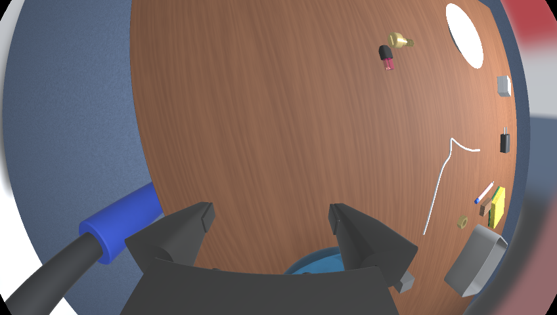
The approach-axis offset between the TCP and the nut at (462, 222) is 10.0 cm.
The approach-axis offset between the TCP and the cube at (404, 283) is 5.3 cm.
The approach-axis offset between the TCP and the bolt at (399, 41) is 12.5 cm.
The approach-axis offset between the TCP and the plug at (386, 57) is 12.7 cm.
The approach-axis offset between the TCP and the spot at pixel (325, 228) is 9.1 cm.
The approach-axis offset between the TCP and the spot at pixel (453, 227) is 10.8 cm.
